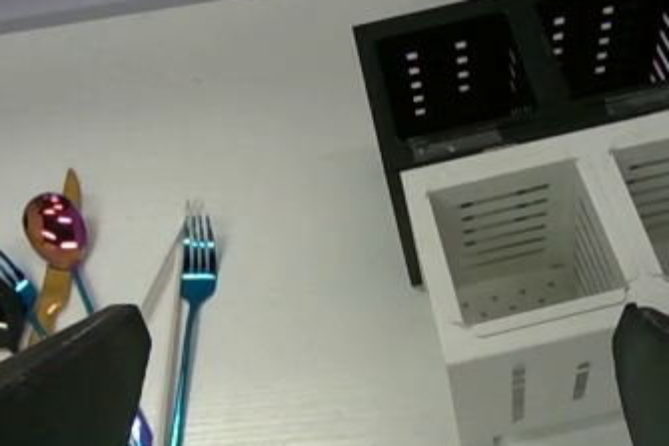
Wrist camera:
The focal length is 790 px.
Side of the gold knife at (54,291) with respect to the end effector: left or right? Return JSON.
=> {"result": "left"}
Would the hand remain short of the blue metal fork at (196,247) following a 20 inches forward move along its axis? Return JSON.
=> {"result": false}
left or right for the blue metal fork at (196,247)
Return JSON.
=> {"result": "left"}
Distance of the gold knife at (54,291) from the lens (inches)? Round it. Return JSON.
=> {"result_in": 21}
